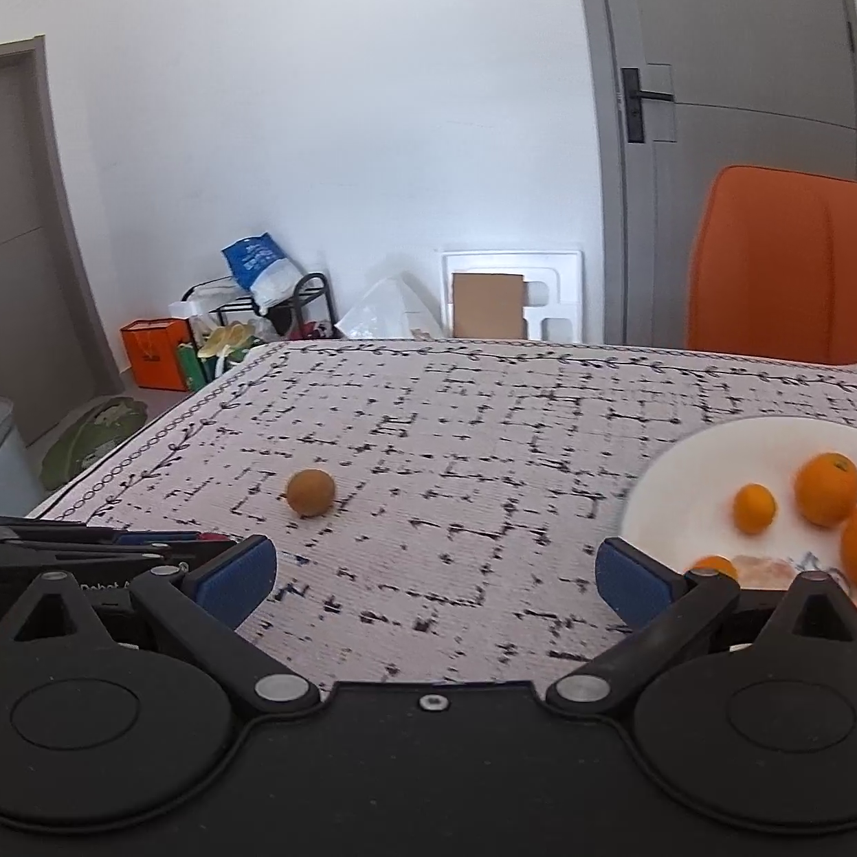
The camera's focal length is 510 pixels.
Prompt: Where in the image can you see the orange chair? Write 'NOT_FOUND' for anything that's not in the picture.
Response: column 825, row 273

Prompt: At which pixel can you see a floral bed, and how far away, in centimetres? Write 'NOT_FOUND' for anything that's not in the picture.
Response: NOT_FOUND

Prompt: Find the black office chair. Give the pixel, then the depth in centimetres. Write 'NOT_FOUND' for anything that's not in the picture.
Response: NOT_FOUND

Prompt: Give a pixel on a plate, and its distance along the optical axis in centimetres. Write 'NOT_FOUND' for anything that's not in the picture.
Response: column 695, row 473, 22.5 centimeters

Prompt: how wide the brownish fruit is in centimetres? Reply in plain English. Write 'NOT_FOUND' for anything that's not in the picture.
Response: About 2.9 centimeters.

